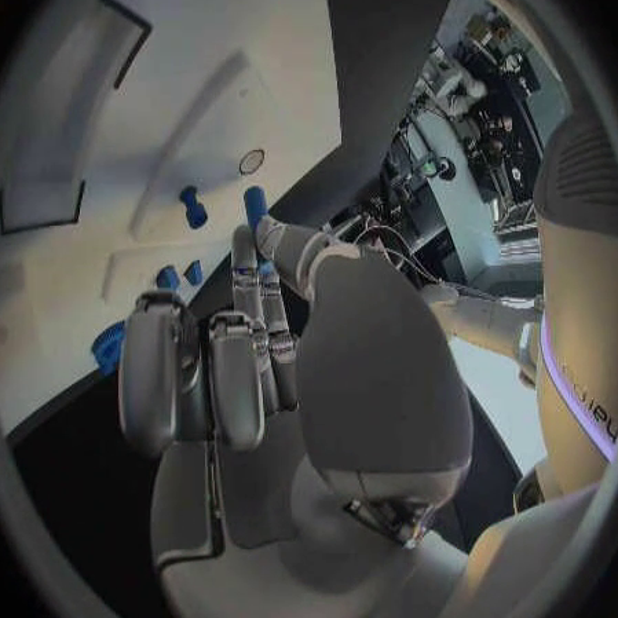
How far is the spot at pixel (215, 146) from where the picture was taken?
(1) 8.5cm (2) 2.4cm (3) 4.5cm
1
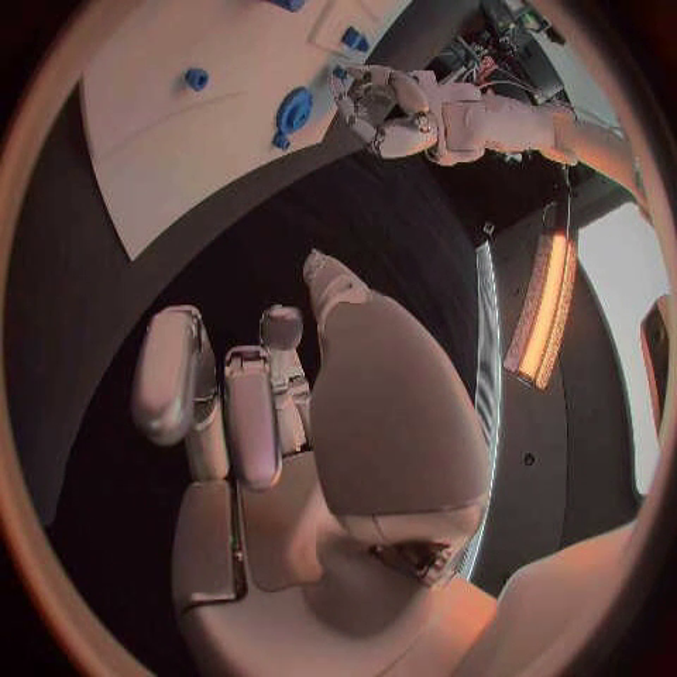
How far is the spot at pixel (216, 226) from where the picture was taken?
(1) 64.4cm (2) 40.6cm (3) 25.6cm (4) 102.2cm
3
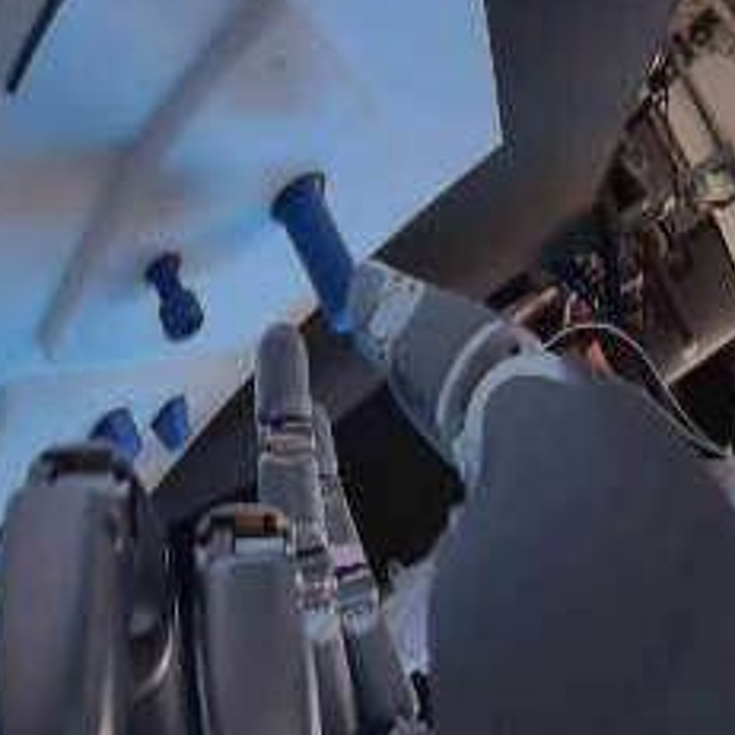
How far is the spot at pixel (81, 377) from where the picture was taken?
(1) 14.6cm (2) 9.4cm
1
